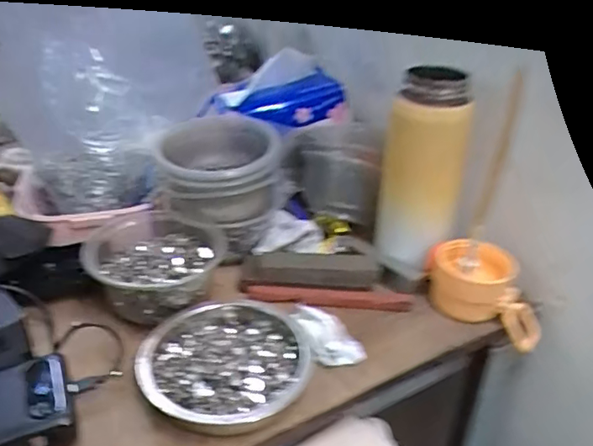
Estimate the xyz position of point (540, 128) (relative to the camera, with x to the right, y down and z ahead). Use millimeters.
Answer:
(180, -70, 394)

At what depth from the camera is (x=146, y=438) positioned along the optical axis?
14.19 inches

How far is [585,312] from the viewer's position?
491mm

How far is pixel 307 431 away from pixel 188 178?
0.772 feet

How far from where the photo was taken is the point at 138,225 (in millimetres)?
502

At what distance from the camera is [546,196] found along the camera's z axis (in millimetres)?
436

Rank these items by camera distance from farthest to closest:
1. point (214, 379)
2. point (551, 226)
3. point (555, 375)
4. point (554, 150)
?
point (555, 375) → point (551, 226) → point (554, 150) → point (214, 379)

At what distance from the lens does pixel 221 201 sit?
49.0 centimetres

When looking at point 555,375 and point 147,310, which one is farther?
point 555,375

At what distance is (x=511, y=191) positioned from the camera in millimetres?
427

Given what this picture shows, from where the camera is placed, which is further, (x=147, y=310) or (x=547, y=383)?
(x=547, y=383)

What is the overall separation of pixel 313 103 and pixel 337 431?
33.4cm

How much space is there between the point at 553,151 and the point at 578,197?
2.24 inches

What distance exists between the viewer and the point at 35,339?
45.2 centimetres

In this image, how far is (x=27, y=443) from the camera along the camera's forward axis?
0.34 meters

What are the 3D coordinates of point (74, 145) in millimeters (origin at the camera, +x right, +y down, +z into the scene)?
(-233, -81, 559)

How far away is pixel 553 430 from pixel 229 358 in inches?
14.11

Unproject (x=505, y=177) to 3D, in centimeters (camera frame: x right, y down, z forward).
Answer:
(16.4, -3.5, 41.8)

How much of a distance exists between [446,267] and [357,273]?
0.262 feet

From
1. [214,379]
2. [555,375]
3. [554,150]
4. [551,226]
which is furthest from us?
[555,375]

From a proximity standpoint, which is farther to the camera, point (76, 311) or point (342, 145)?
point (342, 145)

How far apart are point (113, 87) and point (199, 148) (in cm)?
10.9

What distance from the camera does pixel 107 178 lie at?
54.9cm
